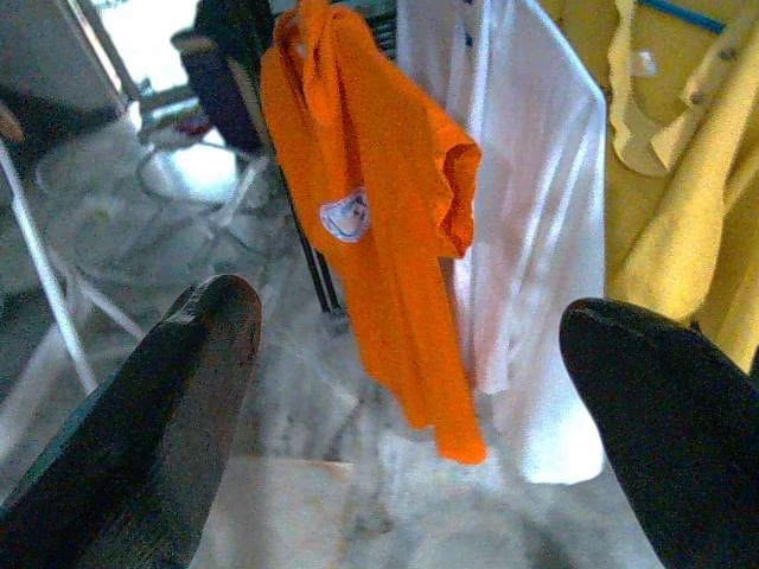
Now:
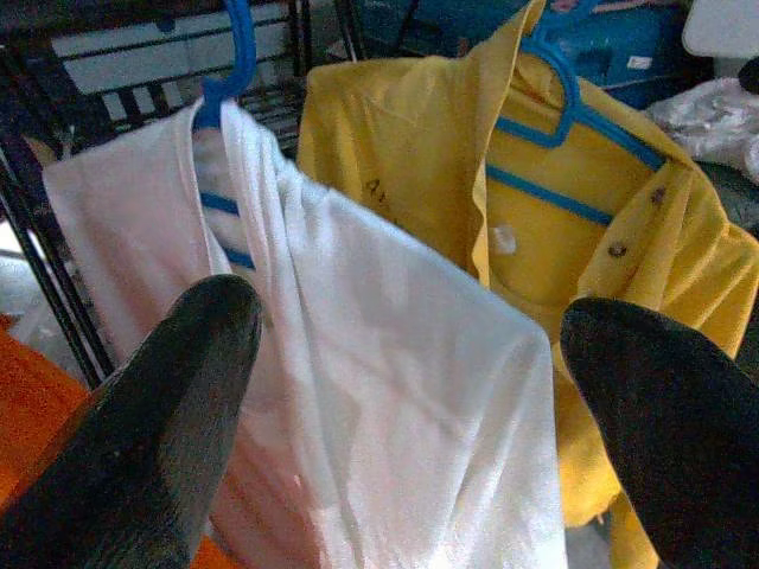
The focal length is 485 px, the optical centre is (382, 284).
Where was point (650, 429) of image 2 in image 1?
on the gripper
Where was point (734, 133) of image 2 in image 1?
out of view
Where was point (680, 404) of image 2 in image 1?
on the gripper
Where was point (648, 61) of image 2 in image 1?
out of view
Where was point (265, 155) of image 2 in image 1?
out of view
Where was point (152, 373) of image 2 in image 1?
on the gripper
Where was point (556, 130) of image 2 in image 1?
out of view
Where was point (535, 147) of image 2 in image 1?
out of view
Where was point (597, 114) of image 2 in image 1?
out of view
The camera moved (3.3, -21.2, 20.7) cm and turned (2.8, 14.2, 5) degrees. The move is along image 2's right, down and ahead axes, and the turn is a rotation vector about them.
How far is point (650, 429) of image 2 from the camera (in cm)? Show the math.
In image 1: it moves with the camera, so can't triangulate
Depth ≈ 7.5 cm
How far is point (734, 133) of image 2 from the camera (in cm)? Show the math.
In image 1: out of view, so can't triangulate
Depth ≈ 55.0 cm
